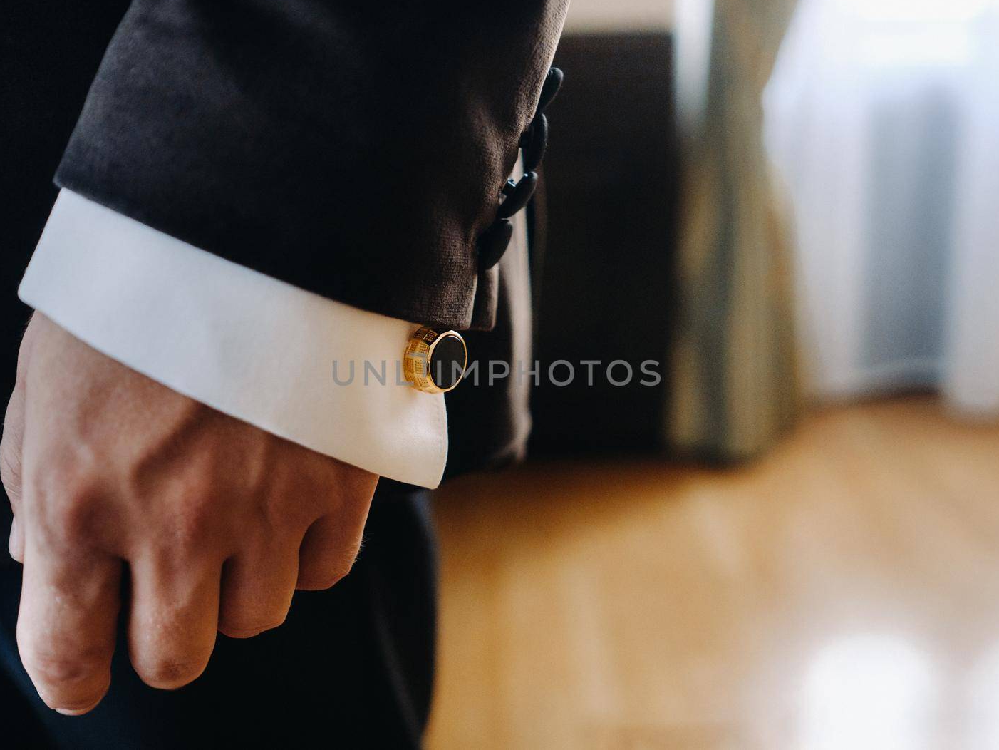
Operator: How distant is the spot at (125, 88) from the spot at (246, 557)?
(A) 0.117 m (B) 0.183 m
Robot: A
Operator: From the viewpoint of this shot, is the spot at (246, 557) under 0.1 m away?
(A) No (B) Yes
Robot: A
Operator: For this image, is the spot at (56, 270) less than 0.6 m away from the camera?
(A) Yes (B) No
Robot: A
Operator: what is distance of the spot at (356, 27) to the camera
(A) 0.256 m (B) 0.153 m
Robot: A
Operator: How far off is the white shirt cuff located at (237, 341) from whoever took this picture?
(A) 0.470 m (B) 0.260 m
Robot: B
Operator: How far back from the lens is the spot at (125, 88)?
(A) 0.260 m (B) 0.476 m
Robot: A
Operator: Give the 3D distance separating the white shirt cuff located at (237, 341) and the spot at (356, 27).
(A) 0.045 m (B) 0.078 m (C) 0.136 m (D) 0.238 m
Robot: B
